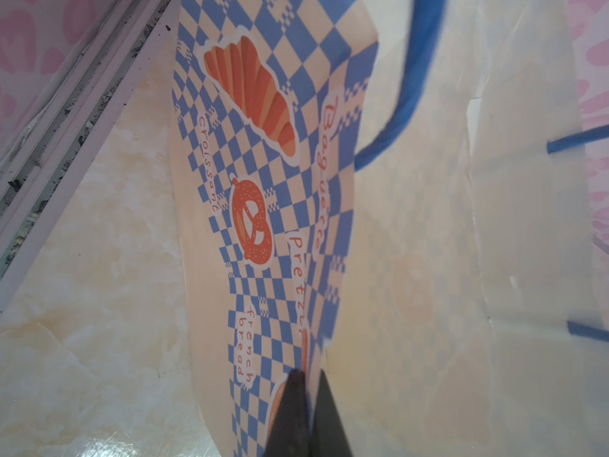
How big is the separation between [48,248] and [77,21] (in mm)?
239

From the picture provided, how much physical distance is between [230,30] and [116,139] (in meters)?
0.232

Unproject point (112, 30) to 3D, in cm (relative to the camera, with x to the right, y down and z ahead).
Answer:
(-23.0, -22.3, 33.4)

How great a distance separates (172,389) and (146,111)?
0.276 metres

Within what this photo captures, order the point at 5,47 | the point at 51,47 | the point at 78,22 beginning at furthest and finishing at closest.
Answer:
the point at 78,22, the point at 51,47, the point at 5,47

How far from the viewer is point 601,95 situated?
0.379m

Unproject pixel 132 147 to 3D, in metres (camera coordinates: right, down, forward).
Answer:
(-0.183, -0.080, 0.298)

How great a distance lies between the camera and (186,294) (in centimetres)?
30.0

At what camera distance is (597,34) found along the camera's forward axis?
12.70 inches

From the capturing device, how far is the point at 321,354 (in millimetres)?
85

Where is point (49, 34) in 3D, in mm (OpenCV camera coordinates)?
(-260, -185, 283)

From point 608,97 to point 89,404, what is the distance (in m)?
0.701

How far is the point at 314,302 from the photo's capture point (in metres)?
0.092

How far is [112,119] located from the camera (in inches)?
11.71

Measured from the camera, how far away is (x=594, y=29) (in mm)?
320

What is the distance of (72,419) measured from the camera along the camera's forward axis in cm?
25.5

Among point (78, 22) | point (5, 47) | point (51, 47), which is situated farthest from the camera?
point (78, 22)

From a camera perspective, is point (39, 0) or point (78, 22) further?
point (78, 22)

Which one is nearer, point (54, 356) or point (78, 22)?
point (54, 356)

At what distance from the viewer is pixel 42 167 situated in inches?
11.49

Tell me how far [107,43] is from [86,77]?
0.047m

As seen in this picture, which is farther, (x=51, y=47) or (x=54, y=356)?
(x=51, y=47)

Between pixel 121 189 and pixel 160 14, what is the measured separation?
215 millimetres
